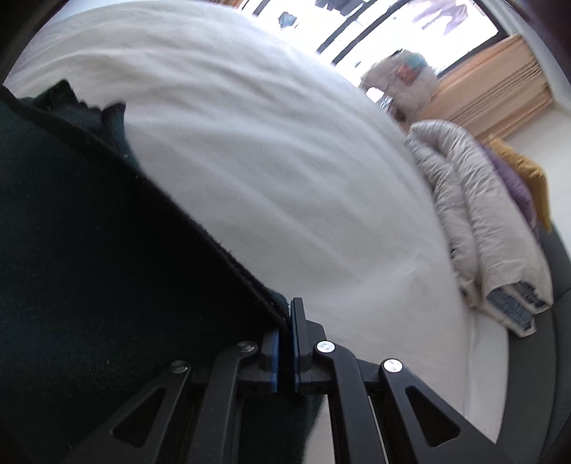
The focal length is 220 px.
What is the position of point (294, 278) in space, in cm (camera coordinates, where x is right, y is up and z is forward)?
(0.8, -2.9, 18.3)

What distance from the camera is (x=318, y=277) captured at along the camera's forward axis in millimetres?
199

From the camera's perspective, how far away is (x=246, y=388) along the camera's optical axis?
0.06 m

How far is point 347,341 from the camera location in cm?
18.5

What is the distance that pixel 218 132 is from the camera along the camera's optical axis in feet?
0.67

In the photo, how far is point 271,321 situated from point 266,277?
6.6cm

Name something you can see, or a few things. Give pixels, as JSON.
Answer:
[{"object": "cloth", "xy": [88, 250]}]

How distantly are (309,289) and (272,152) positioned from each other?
0.16 metres

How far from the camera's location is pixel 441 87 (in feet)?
4.65

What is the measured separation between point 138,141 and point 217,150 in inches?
3.13

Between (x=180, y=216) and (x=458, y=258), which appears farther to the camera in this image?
(x=458, y=258)

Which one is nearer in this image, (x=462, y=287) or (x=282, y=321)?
(x=282, y=321)

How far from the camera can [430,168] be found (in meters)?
0.79

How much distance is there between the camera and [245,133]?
0.23 m

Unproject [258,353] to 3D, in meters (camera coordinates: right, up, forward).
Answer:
(-0.011, -0.043, 0.078)

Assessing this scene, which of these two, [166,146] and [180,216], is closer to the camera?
[180,216]

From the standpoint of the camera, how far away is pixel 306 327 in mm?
94

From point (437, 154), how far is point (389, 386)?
1.12 metres
